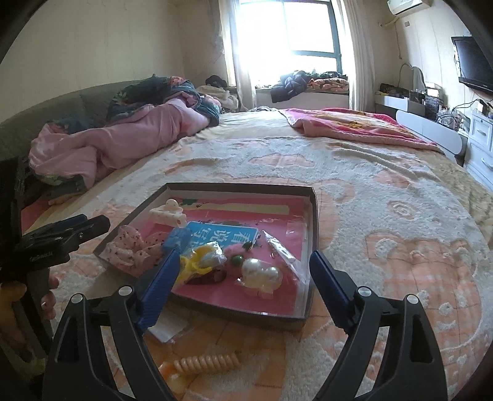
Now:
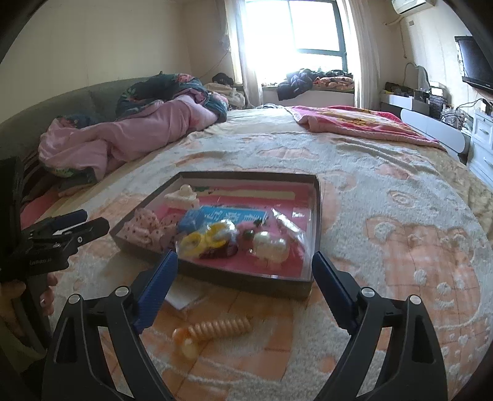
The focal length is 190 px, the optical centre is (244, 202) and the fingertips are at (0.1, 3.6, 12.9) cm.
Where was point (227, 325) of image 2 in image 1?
[214, 360]
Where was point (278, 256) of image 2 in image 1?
[270, 285]
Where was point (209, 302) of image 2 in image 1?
[196, 333]
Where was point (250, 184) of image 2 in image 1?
[241, 197]
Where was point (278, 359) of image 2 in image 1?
[268, 394]
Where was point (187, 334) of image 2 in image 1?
[173, 369]
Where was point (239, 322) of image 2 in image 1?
[226, 358]
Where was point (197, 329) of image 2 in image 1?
[183, 364]
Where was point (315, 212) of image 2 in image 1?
[311, 229]
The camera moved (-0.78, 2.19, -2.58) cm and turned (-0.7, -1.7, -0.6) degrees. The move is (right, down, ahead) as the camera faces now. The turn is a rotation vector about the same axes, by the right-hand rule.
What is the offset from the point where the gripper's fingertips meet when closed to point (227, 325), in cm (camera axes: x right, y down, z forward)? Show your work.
Match in image 1: (214, 360)
Lens distortion: too large to triangulate
Depth by eye ≈ 14.7 cm
Right of the camera ≈ -1.6 cm
Down from the camera ≈ 11.2 cm
Offset = (right, down, depth) - fingertips = (-1.6, 11.2, 14.7) - (0.1, 3.6, 12.9) = (-1.7, 7.6, 1.8) cm
Between the fingers? no
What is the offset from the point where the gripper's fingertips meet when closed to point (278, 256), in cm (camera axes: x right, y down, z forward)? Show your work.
Match in image 1: (270, 285)
Lens distortion: too large to triangulate
Depth by eye ≈ 19.7 cm
Right of the camera ≈ 3.7 cm
Down from the camera ≈ 5.8 cm
Offset = (right, down, depth) - fingertips = (3.7, 5.8, 19.7) - (0.1, 3.6, 12.9) = (3.6, 2.2, 6.8) cm
Between the fingers? no
